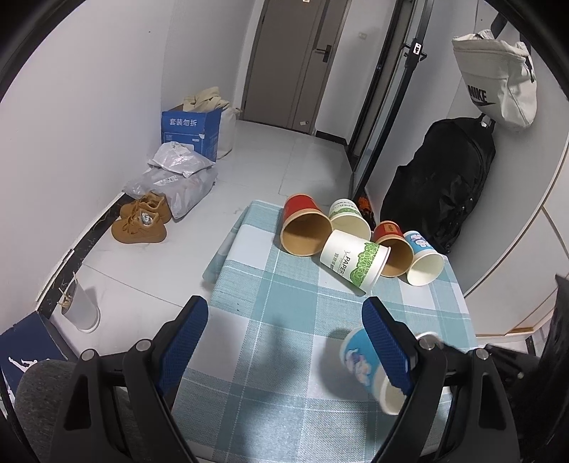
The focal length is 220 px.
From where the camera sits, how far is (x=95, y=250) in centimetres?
65.1

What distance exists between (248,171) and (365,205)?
0.741 m

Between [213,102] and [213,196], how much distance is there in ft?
1.922

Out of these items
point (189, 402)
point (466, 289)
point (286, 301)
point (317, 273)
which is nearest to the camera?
point (189, 402)

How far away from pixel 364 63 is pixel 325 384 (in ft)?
8.231

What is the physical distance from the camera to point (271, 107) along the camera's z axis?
2.069 meters

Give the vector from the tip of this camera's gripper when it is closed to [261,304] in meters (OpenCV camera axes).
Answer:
(-0.025, 0.035, 0.109)

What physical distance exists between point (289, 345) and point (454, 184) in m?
0.488

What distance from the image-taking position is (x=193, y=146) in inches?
40.26

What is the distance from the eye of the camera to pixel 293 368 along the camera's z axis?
19.3cm

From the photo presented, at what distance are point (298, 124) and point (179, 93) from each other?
1.486 m

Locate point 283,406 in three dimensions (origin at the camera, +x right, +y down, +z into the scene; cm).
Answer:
(0.0, 15.2, 16.2)

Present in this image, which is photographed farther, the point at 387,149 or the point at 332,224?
the point at 387,149

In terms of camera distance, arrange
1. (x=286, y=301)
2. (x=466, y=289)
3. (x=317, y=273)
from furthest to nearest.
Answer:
(x=466, y=289) > (x=317, y=273) > (x=286, y=301)

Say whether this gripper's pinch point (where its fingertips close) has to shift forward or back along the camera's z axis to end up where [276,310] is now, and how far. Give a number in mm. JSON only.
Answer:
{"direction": "forward", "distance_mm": 108}

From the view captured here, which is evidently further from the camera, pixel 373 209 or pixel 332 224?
pixel 373 209

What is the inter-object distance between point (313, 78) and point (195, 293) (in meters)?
2.250

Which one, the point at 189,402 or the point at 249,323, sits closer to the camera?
the point at 189,402

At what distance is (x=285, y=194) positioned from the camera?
121.5 centimetres

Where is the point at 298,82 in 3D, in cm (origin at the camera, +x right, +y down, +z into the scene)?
(15.5, -167.3, 184.0)

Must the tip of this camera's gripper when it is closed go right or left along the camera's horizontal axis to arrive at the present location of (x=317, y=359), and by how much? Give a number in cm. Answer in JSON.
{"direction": "right", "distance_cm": 3.6}

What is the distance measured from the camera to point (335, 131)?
85.25 inches

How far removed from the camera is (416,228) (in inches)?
19.81

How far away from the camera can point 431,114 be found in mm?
651

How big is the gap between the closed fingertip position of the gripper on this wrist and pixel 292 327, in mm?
114

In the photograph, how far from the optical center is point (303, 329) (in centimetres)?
22.9

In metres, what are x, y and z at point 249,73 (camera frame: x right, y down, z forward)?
(-0.362, -1.797, 1.812)
